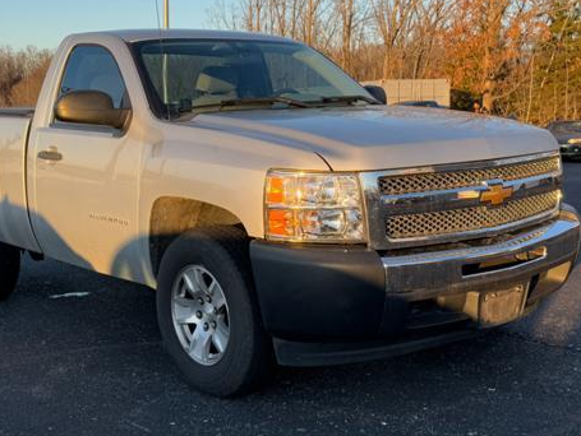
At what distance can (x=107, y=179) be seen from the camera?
14.8ft

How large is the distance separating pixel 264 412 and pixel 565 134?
2221cm

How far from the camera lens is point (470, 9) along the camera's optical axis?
25.8 metres

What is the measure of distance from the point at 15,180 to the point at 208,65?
165cm

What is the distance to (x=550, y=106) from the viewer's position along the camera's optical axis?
48.6 m

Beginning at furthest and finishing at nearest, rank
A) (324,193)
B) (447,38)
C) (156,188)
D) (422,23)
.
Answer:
(422,23), (447,38), (156,188), (324,193)

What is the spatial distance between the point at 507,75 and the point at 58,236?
25401 millimetres

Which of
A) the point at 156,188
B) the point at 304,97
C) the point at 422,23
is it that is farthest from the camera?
the point at 422,23

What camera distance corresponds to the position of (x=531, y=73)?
35.4 m

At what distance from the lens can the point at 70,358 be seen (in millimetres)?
4664

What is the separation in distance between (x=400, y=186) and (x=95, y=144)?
6.59 ft

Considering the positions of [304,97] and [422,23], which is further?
[422,23]

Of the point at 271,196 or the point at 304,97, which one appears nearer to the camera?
the point at 271,196

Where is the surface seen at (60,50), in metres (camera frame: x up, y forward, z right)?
(1.15, 5.31, -1.58)

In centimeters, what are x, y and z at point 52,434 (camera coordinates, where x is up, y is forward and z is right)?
(-98, 358, -108)

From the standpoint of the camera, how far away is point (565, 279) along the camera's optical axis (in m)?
4.37

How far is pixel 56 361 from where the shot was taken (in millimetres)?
4624

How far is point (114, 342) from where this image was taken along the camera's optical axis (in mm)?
4965

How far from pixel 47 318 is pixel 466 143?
3.34 meters

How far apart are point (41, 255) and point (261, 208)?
2589 millimetres

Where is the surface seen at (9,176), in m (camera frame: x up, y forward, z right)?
(0.29, 5.45, -1.97)

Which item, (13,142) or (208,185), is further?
(13,142)

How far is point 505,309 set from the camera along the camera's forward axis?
3.88m
